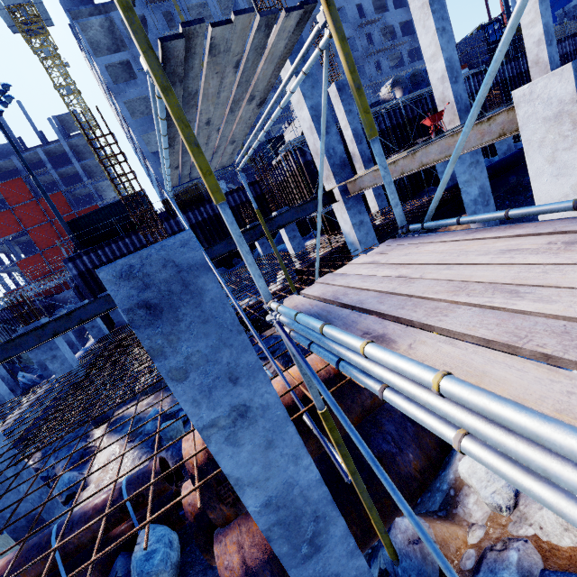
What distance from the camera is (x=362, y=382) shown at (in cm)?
131

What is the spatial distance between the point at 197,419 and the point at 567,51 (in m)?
40.3

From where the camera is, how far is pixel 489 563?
250 centimetres

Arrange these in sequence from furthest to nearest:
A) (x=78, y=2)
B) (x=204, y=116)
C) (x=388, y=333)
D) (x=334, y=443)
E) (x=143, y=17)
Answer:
1. (x=78, y=2)
2. (x=143, y=17)
3. (x=204, y=116)
4. (x=334, y=443)
5. (x=388, y=333)

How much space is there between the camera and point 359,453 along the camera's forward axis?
4.02m

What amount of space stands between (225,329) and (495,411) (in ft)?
5.36

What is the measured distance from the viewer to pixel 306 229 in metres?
21.8

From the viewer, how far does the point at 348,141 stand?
13.9 m

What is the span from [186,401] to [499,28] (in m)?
40.4

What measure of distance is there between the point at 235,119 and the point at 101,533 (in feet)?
15.3

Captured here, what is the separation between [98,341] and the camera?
13.7 metres

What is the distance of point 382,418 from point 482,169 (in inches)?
372

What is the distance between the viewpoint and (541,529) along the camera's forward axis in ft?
7.89

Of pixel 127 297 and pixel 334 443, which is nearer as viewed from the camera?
pixel 127 297

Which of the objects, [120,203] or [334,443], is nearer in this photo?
[334,443]

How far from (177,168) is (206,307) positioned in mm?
3526

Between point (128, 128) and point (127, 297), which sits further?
point (128, 128)

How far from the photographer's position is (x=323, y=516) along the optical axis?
246cm

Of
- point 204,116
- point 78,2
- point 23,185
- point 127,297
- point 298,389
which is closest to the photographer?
point 127,297

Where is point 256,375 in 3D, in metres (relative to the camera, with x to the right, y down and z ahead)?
(-0.24, 0.64, 2.13)

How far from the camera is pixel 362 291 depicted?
1864mm

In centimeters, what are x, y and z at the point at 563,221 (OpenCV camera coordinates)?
(147, -36, 154)

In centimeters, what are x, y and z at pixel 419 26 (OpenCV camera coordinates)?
(401, -801, 883)
